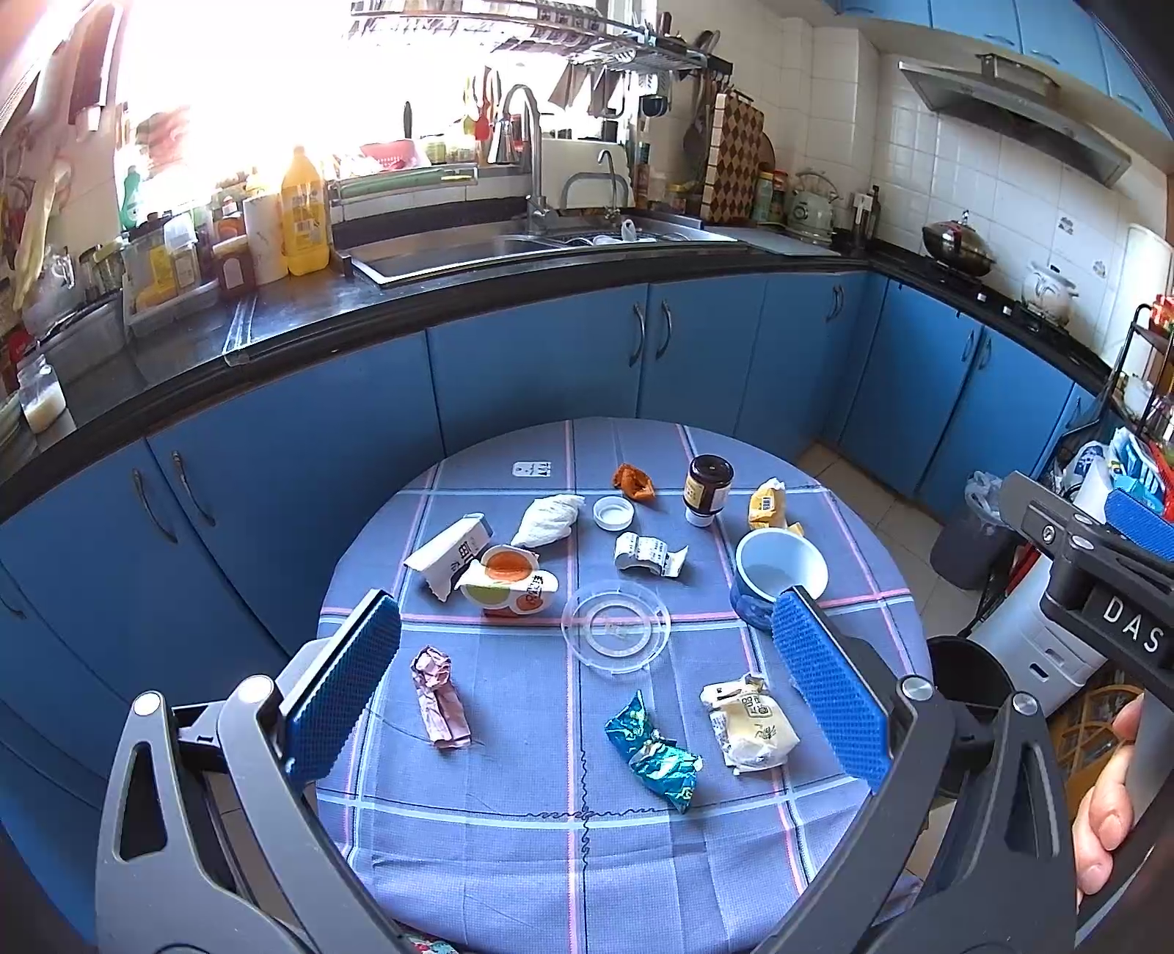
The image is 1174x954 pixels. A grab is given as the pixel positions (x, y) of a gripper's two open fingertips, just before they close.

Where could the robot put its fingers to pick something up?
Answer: [[635, 587], [664, 534]]

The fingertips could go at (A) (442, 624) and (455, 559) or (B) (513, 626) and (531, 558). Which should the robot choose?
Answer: B

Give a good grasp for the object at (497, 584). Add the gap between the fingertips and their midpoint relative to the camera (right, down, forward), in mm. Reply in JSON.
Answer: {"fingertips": [[531, 629], [542, 557]], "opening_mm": 76, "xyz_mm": [-40, 100, 372]}

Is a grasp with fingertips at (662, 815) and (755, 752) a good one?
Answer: No

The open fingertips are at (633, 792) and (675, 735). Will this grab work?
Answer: Yes

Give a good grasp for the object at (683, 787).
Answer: [[614, 776], [681, 735]]

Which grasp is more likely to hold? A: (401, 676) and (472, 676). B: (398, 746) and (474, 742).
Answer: A

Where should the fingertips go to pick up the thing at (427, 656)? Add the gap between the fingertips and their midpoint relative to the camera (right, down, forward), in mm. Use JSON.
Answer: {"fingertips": [[390, 694], [484, 675]], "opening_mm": 75, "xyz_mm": [-110, 159, 300]}

